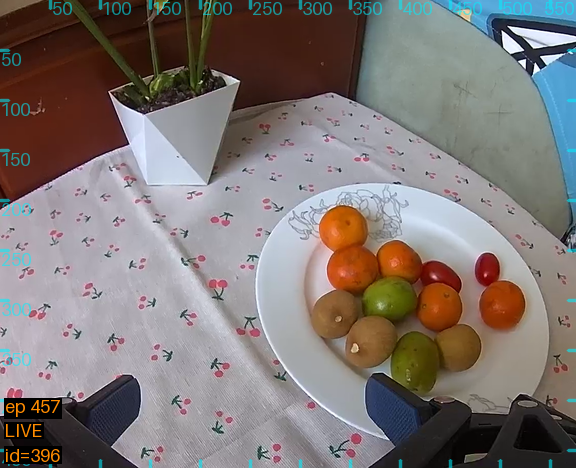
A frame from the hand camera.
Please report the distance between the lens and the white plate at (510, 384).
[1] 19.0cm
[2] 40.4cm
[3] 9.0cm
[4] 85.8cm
1

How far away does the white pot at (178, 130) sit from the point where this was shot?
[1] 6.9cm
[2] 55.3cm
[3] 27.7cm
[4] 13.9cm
3

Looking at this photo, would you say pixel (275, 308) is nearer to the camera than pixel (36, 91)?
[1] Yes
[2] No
1

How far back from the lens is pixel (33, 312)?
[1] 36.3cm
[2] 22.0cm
2

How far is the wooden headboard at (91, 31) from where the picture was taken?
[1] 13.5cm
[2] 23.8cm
2

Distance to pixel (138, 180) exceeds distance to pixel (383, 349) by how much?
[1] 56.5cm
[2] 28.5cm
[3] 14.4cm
3

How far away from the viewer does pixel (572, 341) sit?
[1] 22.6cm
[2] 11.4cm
1

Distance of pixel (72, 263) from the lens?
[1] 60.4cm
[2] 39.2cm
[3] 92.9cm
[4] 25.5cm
4

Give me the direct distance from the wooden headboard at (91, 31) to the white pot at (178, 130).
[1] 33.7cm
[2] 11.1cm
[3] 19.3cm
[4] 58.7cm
2

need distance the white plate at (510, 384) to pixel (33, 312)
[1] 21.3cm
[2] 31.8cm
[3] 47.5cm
2

